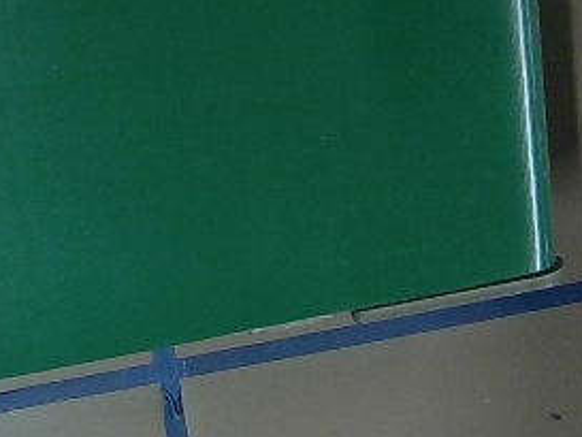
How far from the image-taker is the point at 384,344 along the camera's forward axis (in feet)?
1.501

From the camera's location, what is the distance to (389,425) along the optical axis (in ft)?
1.542

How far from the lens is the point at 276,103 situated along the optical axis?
345 millimetres

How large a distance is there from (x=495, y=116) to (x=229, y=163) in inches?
3.72

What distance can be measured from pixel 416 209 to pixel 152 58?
0.109m

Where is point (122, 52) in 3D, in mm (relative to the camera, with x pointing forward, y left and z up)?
(331, 57, 56)

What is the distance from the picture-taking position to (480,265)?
374 millimetres

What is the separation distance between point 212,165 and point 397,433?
19.0cm

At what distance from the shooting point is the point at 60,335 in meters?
0.352

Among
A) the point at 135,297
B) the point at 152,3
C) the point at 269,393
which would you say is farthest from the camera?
the point at 269,393

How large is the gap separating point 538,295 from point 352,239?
0.138 m

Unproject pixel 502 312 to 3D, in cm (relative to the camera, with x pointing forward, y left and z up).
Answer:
(46.4, -9.4, -4.3)

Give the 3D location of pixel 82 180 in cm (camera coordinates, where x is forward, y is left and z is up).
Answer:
(34.0, 7.2, 1.4)

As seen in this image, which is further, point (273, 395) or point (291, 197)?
point (273, 395)

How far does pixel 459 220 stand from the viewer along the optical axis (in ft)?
1.207

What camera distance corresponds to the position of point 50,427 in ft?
1.437

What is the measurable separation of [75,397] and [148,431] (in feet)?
0.123

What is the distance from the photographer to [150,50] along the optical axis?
33.3 centimetres

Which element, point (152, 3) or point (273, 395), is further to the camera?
point (273, 395)

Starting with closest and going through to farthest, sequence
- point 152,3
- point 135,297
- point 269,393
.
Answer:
1. point 152,3
2. point 135,297
3. point 269,393

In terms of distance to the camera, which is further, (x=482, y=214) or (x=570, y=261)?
(x=570, y=261)

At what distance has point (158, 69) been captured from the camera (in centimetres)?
33.5

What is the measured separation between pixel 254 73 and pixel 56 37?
0.223 ft
